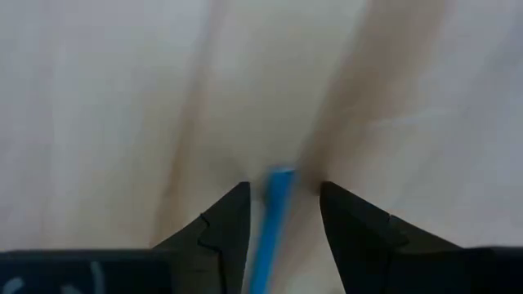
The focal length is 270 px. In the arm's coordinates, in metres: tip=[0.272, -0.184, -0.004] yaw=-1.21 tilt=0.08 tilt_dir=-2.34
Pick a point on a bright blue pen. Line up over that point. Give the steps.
Bright blue pen: at (274, 224)
Spot straight below the gripper: (287, 191)
Offset right in the picture ≈ -0.005 m
Offset up in the picture ≈ -0.017 m
Picture right, in the arm's axes = (cos(yaw), sin(yaw)) = (cos(-1.21), sin(-1.21)) = (0.353, -0.936)
Picture up, in the arm's axes = (-sin(yaw), cos(yaw)) = (0.936, 0.353)
Move = offset right × picture right + offset up × picture up = -0.005 × (0.353, -0.936) + (-0.017) × (0.936, 0.353) = (-0.018, -0.001) m
Goal = tip + move = (0.272, -0.184) + (-0.018, -0.001) = (0.254, -0.185) m
Length of the move = √((-0.018)² + (-0.001)²) = 0.018 m
Lined up to begin with (within 0.02 m)? 0.018 < 0.02, so yes
